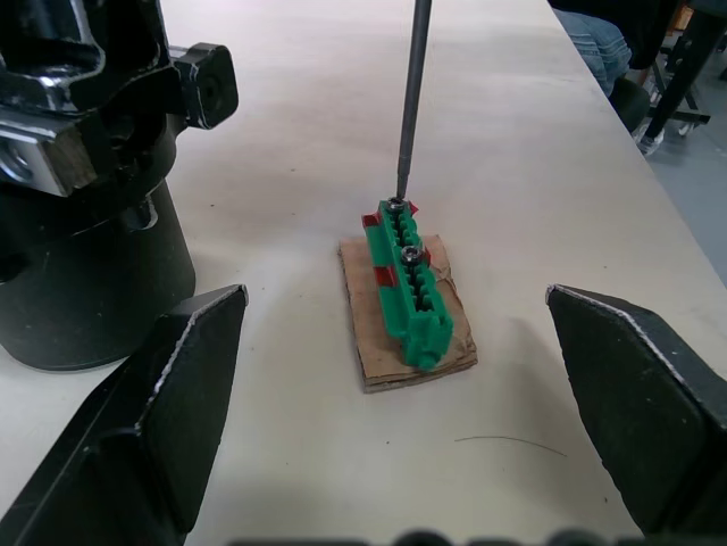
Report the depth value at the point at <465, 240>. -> 0.137m
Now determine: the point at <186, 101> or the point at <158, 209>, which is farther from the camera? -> the point at <158, 209>
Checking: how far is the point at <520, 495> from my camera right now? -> 0.084m
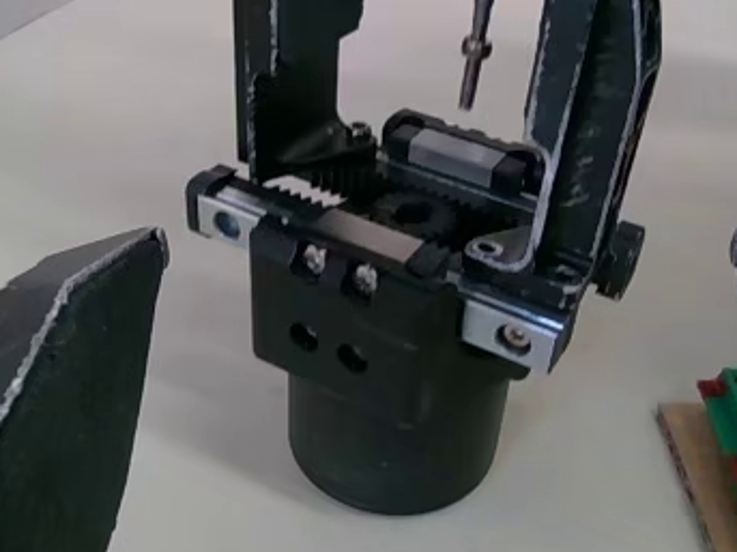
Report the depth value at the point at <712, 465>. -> 0.189m
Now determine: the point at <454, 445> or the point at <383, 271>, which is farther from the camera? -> the point at <454, 445>
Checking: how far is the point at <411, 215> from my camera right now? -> 0.165m
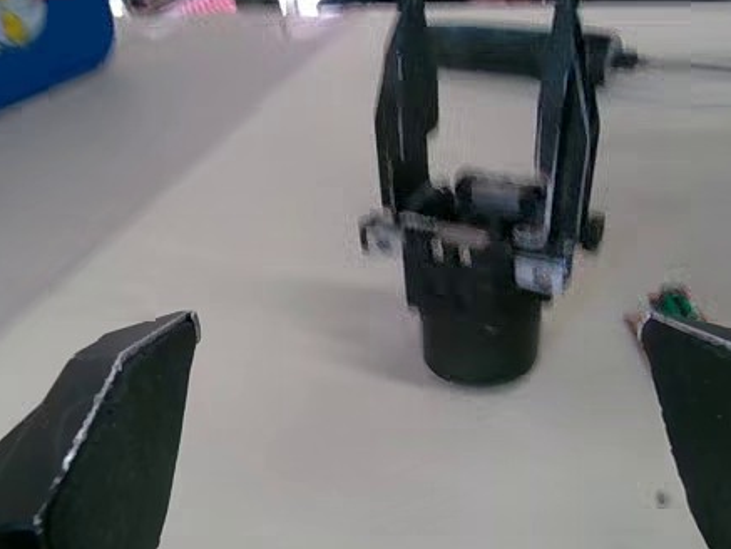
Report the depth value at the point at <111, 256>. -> 0.396m
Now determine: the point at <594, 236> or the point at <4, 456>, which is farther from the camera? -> the point at <594, 236>
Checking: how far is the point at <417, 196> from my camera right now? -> 0.249m
